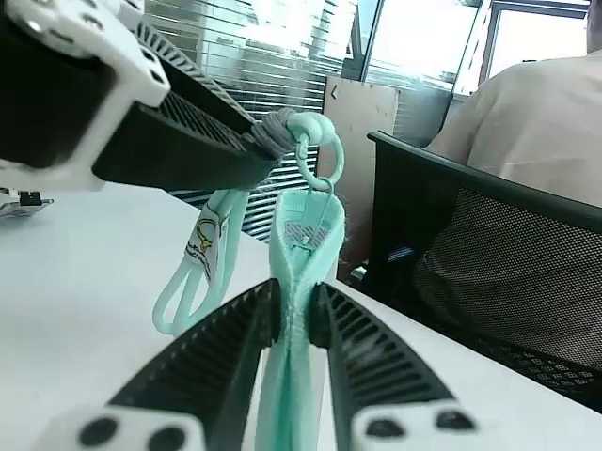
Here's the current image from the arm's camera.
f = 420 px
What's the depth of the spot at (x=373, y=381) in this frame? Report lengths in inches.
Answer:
Roughly 3.5 in
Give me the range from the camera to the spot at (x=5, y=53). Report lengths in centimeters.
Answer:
Roughly 8.2 cm
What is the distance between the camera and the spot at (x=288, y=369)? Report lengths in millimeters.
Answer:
Roughly 129 mm
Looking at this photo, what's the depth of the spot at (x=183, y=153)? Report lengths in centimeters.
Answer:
Roughly 11.6 cm
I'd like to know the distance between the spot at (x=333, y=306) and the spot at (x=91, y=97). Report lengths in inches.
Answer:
Roughly 3.1 in
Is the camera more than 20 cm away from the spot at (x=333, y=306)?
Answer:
Nope
